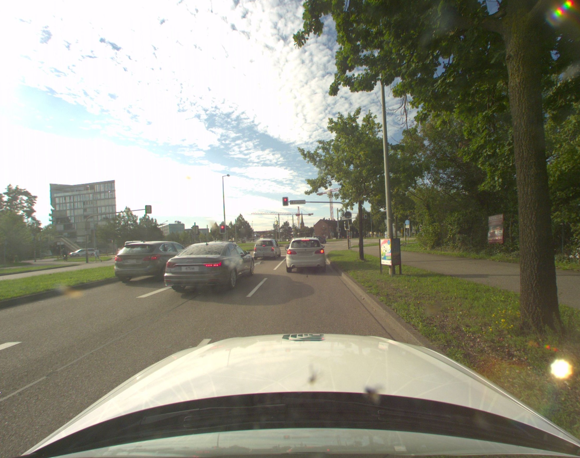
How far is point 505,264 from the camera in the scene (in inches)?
344

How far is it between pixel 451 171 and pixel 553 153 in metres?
5.08

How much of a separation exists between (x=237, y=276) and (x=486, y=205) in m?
11.6

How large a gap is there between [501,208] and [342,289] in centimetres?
870

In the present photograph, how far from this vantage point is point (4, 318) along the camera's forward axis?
5651mm

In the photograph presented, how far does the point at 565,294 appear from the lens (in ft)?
15.5

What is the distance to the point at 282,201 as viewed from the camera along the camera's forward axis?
28448 mm

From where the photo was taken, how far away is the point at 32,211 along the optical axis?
55.3 metres

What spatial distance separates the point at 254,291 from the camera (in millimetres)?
7471

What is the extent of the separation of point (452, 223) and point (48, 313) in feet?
53.4

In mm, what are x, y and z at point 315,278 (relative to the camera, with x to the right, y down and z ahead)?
(952, 1807, 9217)

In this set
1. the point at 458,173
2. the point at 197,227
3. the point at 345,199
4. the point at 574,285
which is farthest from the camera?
the point at 197,227

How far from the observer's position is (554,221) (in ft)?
25.7

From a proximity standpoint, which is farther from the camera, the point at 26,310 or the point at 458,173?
the point at 458,173

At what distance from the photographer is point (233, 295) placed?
6926 millimetres

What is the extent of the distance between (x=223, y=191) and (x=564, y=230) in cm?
3052

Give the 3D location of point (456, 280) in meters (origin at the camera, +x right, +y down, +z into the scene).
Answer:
(4.38, 1.33, 6.48)

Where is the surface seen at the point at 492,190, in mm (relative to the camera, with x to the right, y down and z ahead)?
(10130, -1915, 12374)

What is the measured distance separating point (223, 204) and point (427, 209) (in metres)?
24.0

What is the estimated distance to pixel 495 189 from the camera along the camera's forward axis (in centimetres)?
1219

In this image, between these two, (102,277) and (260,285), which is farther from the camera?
(102,277)

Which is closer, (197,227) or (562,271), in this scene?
(562,271)

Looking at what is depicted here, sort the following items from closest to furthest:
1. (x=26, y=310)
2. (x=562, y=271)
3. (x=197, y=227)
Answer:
(x=26, y=310), (x=562, y=271), (x=197, y=227)
